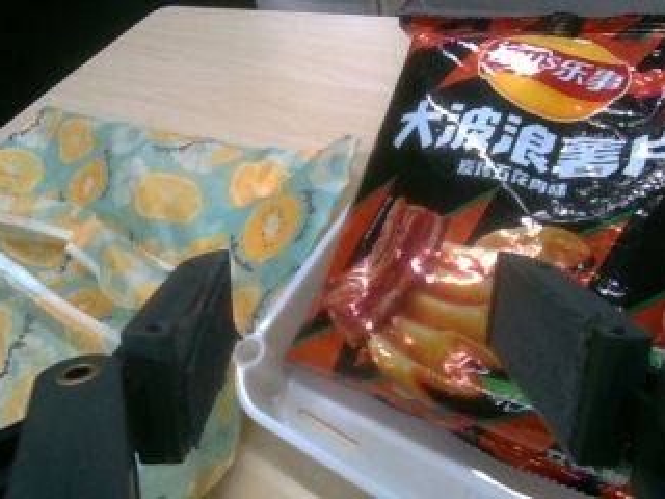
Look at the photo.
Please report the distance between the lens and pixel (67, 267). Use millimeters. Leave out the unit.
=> 298
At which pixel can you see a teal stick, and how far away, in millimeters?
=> no teal stick in this image
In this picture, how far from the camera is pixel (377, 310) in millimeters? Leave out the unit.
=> 192
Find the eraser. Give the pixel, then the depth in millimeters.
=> not visible
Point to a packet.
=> (547, 198)
